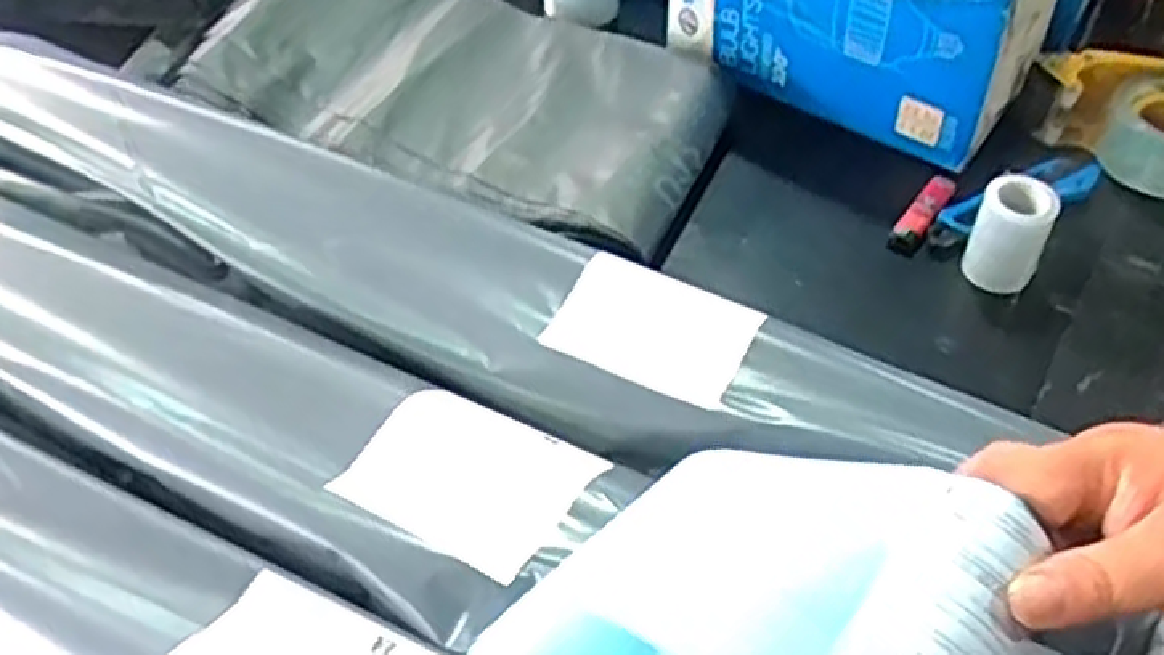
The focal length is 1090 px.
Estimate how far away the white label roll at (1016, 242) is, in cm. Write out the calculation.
Edges: (1031, 177), (985, 292)
Physical size ≈ 8.6 cm
Apparent size = √((1031 - 985)² + (292 - 177)²) = 124 px
Distance = focal length × physical size / apparent size = 1090 × 8.6 / 124 = 75.6 cm
